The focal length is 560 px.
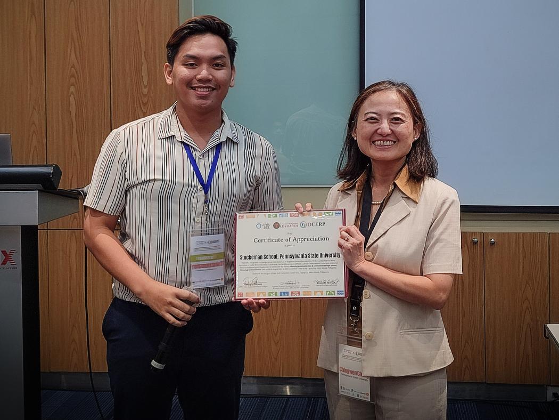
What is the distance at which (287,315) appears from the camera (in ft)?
10.8

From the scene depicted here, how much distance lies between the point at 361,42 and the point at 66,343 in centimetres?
247

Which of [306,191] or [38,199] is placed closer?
[38,199]

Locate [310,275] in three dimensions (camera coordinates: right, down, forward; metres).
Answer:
(0.09, 0.19, 1.62)

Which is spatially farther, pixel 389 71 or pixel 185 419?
pixel 389 71

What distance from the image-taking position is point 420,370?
1537 mm

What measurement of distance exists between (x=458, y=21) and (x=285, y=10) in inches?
39.1

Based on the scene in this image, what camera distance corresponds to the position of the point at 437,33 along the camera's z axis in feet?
10.5

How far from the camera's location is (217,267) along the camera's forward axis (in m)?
1.63

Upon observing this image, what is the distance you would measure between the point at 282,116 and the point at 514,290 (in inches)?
65.3

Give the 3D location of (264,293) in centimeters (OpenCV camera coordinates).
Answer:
(-4, 24, 162)

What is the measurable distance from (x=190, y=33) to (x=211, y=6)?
5.99 ft

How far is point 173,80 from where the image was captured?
5.52 feet

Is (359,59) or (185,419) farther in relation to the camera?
(359,59)

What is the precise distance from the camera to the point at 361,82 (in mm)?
3238

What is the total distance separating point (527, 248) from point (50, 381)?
2.91m

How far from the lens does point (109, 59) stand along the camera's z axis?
3.25 metres

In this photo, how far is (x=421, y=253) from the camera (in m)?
1.58

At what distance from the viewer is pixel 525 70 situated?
314 centimetres

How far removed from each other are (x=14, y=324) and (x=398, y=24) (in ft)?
8.25

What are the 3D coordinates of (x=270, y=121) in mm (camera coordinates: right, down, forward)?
(-53, -532, 3363)
